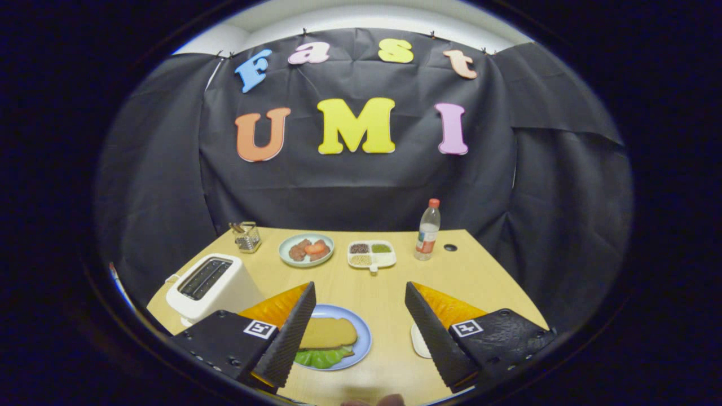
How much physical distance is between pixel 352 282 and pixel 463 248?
45.3cm

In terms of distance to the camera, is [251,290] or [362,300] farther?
[362,300]

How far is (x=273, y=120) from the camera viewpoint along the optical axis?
0.71 meters

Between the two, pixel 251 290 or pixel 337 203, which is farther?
pixel 337 203

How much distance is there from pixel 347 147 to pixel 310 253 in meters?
0.55

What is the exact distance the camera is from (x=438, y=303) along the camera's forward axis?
0.328 feet

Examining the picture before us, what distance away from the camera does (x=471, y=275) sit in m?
0.47

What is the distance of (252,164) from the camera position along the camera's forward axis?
0.76 meters

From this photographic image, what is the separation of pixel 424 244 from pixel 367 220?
15.50 inches

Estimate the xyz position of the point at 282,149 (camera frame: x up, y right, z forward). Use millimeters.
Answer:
(314, -399, 764)

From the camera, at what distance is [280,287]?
42.5 cm

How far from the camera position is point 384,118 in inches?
29.18

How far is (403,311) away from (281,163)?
0.84 m

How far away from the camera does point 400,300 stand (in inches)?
16.18

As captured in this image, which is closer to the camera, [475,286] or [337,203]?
[475,286]

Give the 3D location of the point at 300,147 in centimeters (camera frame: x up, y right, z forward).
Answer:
(32.0, -30.9, 77.2)

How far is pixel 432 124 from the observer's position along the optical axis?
0.74 meters

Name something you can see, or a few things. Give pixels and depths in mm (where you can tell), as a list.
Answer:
- leafy greens (321,356)
- bread slice (327,332)
- blue plate (361,338): 278 mm
- table (479,276): 458 mm
